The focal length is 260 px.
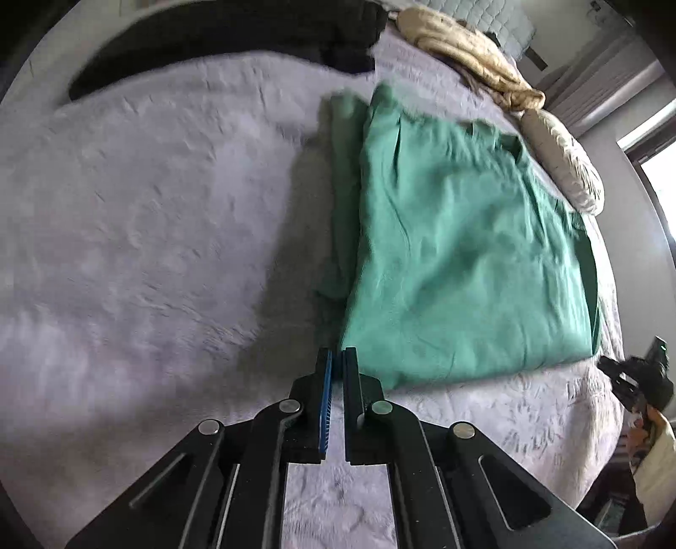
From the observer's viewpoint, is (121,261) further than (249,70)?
No

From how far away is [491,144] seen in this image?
29.8 cm

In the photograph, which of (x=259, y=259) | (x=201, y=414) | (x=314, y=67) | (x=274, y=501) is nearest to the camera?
(x=274, y=501)

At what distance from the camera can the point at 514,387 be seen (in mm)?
202

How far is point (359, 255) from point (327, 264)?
2.4 centimetres

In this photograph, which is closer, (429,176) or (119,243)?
(119,243)

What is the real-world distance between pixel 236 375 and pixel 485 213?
0.267 m

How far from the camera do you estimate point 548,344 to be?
7.88 inches

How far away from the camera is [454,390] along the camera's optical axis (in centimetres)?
17.7

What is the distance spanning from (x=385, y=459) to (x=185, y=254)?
15.2 centimetres

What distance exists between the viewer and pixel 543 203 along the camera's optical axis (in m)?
0.304

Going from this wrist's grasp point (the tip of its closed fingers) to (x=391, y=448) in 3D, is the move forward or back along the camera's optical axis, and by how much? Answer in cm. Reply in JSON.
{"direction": "back", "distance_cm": 7.2}

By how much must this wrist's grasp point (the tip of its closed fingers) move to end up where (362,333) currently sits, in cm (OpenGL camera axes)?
(1.4, 0.7, -2.2)

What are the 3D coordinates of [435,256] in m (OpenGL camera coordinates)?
(0.076, 0.024, -0.194)

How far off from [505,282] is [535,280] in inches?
2.22

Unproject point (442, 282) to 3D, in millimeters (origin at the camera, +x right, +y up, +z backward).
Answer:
(79, 3, -188)

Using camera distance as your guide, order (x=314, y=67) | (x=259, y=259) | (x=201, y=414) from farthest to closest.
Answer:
(x=314, y=67), (x=259, y=259), (x=201, y=414)

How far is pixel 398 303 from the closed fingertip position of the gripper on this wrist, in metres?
0.059

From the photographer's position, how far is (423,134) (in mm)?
240

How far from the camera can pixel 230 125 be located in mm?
169

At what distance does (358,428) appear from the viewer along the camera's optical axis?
71 millimetres

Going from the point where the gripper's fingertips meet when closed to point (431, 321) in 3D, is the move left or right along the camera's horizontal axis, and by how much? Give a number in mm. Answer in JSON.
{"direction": "right", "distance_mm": 64}

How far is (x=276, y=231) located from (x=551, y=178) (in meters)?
0.721

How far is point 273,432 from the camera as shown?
0.062 metres

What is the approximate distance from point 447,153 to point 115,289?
0.328 m

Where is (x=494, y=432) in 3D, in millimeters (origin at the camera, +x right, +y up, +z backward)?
(137, -129, -173)

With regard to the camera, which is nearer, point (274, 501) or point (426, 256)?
point (274, 501)
